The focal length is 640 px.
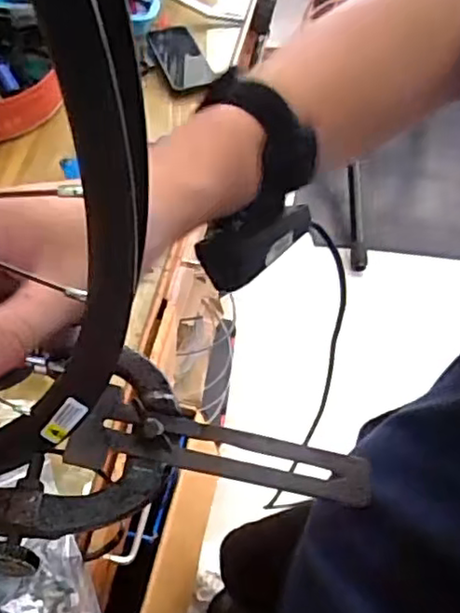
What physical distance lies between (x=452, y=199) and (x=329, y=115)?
1.80 metres

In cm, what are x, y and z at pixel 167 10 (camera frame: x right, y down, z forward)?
(-12.1, -53.3, 123.6)

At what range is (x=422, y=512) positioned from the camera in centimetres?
29.4

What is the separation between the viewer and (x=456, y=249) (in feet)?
7.04

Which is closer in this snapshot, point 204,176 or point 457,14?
point 204,176

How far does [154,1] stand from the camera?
4.038ft

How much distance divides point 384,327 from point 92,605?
1.72m

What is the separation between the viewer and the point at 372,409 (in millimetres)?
2200

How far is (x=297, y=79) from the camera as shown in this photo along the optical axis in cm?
38.0

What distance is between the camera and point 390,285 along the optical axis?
2145 millimetres

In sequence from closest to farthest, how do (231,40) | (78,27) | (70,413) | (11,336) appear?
(78,27), (11,336), (70,413), (231,40)

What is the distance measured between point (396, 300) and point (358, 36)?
73.12 inches

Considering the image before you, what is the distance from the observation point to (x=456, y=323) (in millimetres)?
2247

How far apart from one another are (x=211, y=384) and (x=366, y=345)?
1081 mm

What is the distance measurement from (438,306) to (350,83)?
6.328ft

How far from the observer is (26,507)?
286 mm

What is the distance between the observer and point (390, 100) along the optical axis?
0.40 metres

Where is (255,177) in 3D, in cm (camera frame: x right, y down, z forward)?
(1.1, -6.1, 32.6)

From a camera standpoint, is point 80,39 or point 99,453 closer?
point 80,39

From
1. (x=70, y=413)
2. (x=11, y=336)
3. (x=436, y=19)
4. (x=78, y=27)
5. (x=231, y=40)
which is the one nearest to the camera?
(x=78, y=27)

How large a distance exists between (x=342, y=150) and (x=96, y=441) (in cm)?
22.4

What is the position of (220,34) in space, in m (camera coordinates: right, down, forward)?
(-0.026, -0.509, 1.297)

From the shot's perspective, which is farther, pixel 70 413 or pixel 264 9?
pixel 264 9
